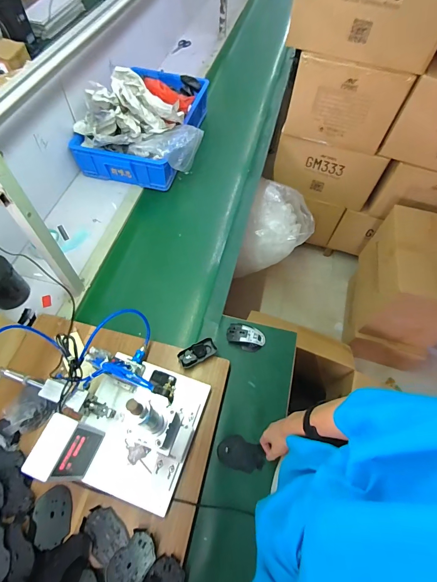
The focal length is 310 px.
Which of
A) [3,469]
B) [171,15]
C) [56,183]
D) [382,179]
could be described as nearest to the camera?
[3,469]

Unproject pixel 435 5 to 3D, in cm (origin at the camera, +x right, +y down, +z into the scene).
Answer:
(67.2, -88.7, 95.1)

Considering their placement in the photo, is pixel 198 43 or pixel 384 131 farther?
pixel 198 43

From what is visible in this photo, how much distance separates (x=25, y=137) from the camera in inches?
39.30

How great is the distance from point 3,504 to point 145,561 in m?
0.340

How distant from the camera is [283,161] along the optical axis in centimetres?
156.9

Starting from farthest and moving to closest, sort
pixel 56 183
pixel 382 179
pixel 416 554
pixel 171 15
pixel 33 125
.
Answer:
pixel 171 15
pixel 382 179
pixel 56 183
pixel 33 125
pixel 416 554

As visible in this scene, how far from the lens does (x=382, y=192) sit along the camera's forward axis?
5.107ft

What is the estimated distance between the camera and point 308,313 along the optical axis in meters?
1.975

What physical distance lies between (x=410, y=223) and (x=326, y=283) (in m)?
0.710

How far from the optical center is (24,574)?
611 millimetres

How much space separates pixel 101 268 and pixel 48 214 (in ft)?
1.033

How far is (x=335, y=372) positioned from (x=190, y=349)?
28.16 inches

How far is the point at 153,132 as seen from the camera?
119.9 cm

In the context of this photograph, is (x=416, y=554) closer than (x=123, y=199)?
Yes

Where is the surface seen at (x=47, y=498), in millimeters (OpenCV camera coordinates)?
(-388, 470, 696)

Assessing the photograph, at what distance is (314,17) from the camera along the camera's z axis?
3.542 feet

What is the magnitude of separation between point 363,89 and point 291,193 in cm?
46.0

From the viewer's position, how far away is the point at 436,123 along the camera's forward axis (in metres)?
1.208

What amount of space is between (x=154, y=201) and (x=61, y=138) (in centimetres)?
41.0

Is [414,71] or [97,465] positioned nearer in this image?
[97,465]

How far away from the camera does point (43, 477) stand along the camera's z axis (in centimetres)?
55.3

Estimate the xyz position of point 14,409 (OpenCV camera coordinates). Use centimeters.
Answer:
(-50.5, 29.5, 76.1)
